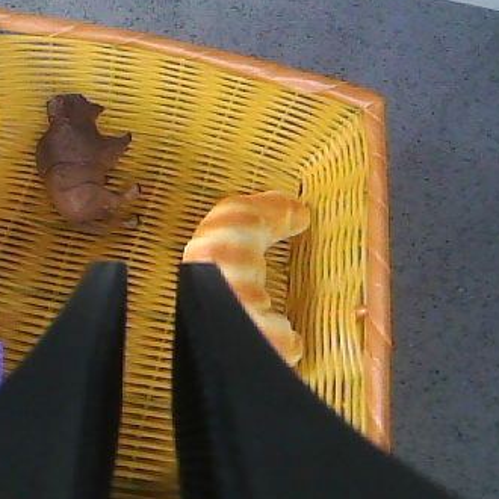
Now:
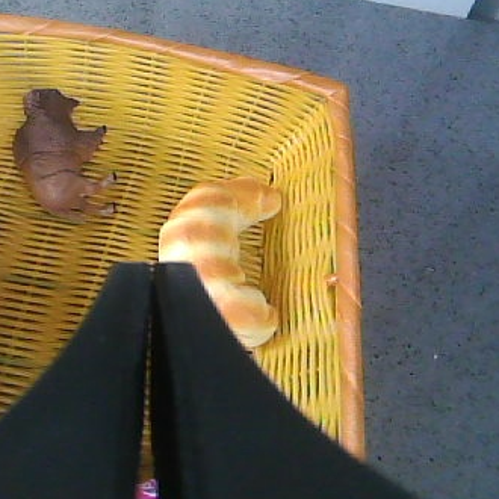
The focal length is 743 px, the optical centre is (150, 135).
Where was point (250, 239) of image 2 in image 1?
[277, 255]
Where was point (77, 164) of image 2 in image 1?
[101, 174]
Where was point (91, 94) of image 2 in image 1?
[116, 98]
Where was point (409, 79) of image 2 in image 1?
[448, 80]
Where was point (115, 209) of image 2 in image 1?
[139, 220]
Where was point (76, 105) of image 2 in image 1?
[101, 110]
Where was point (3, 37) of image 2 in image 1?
[27, 38]
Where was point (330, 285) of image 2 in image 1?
[359, 316]
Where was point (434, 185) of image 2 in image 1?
[470, 197]
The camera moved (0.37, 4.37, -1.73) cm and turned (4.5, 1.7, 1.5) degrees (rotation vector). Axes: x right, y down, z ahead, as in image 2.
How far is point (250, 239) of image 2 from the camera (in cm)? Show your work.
Same point in image 1: (277, 255)
Lens distortion: small
Corrected for the turn = (277, 255) rotated by (-4.5, -1.7, -1.5) degrees = (260, 312)
Parallax in y = 312 − 239 = 73 px
Pixels from centre = 312 − 135 = 177 px
Depth = (focal length × move down − pixels from centre × move ahead) ÷ parallax = (743 × 4.37 − 177 × (-1.73)) ÷ 73 = (3246.91 − (-306.21)) ÷ 73 = 3553.12 ÷ 73 = 48.7 cm
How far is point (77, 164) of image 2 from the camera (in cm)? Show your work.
Same point in image 1: (101, 174)
Lens distortion: small
Corrected for the turn = (101, 174) rotated by (-4.5, -1.7, -1.5) degrees = (80, 235)
Parallax in y = 235 − 164 = 71 px
Pixels from centre = 235 − 135 = 100 px
Depth = (focal length × move down − pixels from centre × move ahead) ÷ parallax = (743 × 4.37 − 100 × (-1.73)) ÷ 71 = (3246.91 − (-173)) ÷ 71 = 3419.91 ÷ 71 = 48.2 cm
